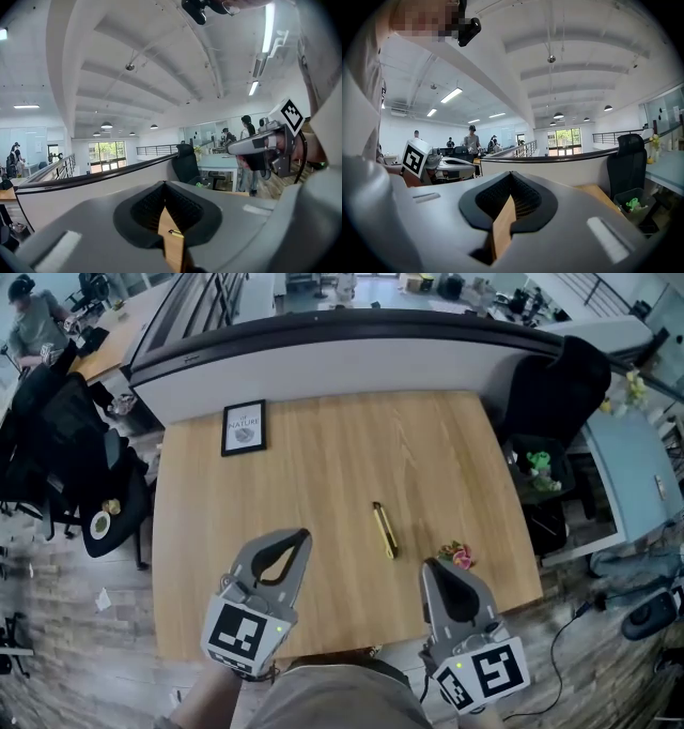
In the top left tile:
How far away from the viewer does the surface at column 199, row 107 sit? Give it in m. Leave out the unit. Answer: 5.36
Would you say the surface at column 124, row 182 sits under 0.4 m away from the camera? Answer: No
Give me the depth of the surface at column 89, row 128. Give it in m. Leave out the unit. Answer: 5.09
please estimate depth for the surface at column 134, row 145
Give it in m. Leave out the unit. Answer: 6.94
Depth estimate for the surface at column 131, row 117, please. Give it in m. Leave out the unit. Answer: 5.86
How far is the surface at column 227, row 76 from me, looking through this camera? Give it in m. Leave out the unit. Answer: 2.99
